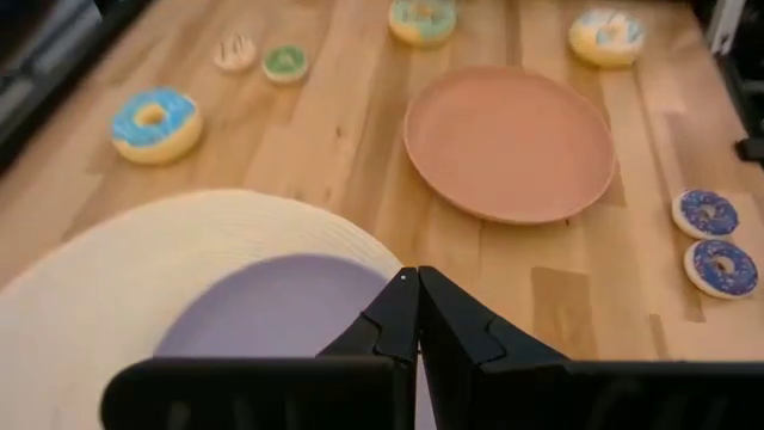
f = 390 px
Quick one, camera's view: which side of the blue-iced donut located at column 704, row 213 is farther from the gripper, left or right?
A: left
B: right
B
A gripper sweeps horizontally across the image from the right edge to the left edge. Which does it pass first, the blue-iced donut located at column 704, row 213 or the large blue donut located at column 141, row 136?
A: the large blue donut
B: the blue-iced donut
B
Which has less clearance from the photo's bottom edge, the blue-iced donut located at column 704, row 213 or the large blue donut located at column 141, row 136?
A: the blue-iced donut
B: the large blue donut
A
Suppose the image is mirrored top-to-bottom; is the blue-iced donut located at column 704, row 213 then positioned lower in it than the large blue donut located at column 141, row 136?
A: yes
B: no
B
